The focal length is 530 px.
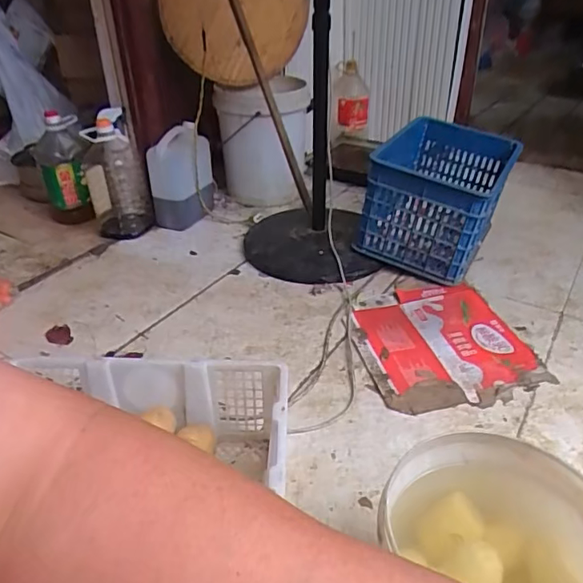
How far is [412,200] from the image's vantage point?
1.272 metres

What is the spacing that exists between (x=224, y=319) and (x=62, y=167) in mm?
709

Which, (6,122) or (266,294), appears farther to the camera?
(6,122)

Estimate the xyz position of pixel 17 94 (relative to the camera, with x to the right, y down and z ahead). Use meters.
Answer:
(-0.948, -0.682, 1.837)

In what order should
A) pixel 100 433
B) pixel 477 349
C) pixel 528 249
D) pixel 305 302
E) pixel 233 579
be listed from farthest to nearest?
pixel 528 249 → pixel 305 302 → pixel 477 349 → pixel 100 433 → pixel 233 579

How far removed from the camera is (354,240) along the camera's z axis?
4.570 feet

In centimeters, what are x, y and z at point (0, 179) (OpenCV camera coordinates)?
(-97.5, -37.4, 178.0)

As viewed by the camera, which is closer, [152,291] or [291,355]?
[291,355]

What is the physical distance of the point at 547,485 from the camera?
60.4 cm

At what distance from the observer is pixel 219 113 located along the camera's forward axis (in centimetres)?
156.4

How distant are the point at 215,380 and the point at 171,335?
0.346m

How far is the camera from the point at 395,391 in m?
1.015

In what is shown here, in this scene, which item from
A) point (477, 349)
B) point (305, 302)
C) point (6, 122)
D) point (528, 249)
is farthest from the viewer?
point (6, 122)

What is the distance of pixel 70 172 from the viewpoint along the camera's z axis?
1504mm

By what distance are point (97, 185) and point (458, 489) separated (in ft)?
3.944

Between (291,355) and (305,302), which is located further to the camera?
(305,302)

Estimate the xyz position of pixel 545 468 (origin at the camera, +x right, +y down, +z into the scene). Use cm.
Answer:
(28.8, 20.0, 60.3)

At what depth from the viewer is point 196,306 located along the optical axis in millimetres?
1273

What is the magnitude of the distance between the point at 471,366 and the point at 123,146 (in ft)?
3.532

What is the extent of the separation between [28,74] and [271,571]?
6.708ft

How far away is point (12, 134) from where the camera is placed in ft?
6.413

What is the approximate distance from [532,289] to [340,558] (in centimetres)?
121.8

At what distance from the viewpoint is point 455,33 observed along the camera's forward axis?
2.233 meters
